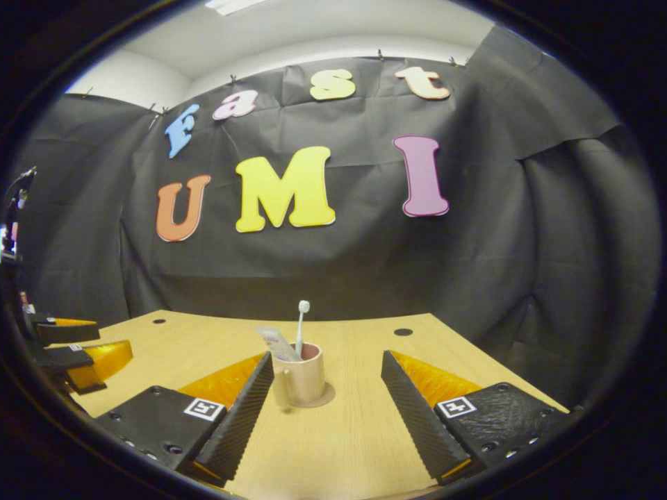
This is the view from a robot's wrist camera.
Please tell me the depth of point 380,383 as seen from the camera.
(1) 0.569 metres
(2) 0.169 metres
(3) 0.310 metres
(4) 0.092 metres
(3)

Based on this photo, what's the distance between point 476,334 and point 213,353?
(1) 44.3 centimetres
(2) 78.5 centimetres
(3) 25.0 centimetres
(2)

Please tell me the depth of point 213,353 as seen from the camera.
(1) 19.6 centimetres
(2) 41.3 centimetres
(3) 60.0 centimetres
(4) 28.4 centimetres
(2)

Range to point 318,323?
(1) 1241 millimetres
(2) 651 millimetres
(2)

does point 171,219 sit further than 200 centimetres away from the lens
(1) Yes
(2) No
(2)

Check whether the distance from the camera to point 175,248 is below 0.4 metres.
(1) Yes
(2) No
(2)

